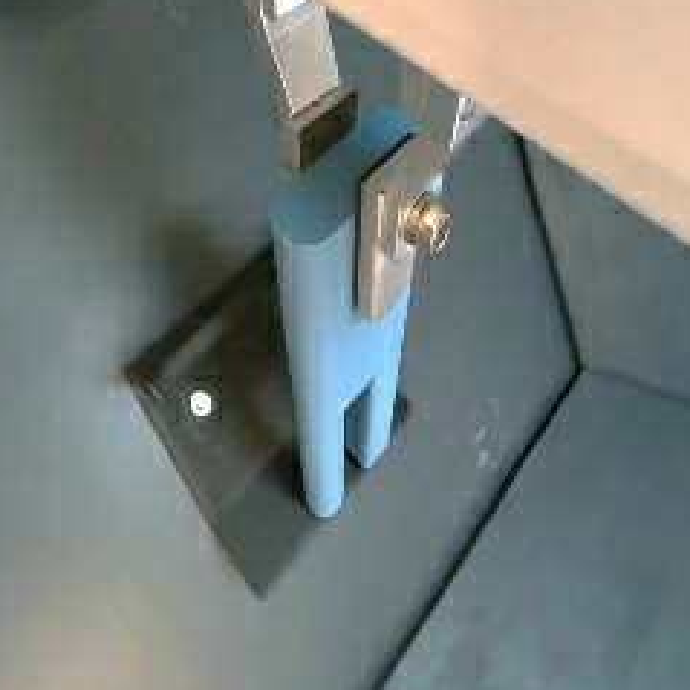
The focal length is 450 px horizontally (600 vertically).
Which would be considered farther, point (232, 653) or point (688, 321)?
point (688, 321)

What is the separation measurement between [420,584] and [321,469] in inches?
6.90

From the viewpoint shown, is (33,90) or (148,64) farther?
(148,64)

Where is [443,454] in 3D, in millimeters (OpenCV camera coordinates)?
(74, 62, 341)

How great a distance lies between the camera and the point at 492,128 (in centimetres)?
36.5

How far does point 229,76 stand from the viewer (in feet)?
0.808

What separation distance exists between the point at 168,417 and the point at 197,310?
4.5cm

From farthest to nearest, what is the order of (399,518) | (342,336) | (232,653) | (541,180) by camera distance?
1. (541,180)
2. (399,518)
3. (232,653)
4. (342,336)

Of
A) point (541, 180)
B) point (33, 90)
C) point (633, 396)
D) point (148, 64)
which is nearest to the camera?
point (33, 90)

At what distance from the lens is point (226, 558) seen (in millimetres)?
249

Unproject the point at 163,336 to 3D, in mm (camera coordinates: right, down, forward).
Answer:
(-94, -3, 228)

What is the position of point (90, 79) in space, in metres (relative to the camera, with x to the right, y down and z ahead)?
(-0.121, -0.095, 0.209)

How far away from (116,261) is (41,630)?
5.28 inches

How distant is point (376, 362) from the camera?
17.9cm

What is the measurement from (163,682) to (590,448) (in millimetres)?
353

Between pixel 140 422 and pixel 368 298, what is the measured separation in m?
0.145

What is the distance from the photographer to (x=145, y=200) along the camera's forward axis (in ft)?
0.734

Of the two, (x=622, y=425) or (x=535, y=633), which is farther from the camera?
(x=622, y=425)

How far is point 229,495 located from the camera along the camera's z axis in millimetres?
243

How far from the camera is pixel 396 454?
1.037 ft

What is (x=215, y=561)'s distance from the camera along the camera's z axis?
0.246m

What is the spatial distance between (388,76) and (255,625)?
276mm

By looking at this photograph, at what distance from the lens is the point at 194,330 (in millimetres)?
186
